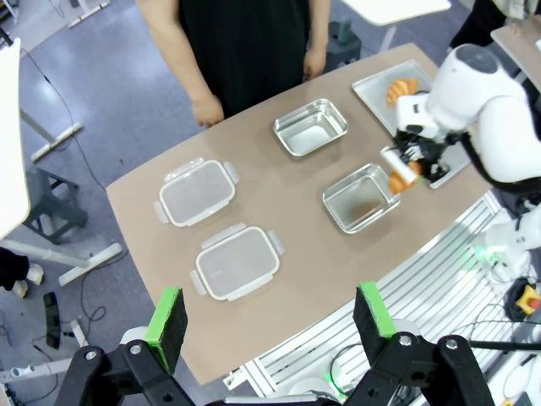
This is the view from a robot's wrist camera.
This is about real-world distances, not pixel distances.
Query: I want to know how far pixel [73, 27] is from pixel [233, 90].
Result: That's roughly 279 cm.
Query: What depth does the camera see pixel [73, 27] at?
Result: The depth is 227 cm.
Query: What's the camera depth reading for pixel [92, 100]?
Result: It's 195 cm away.
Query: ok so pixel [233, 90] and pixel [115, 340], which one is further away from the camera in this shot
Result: Looks like pixel [115, 340].
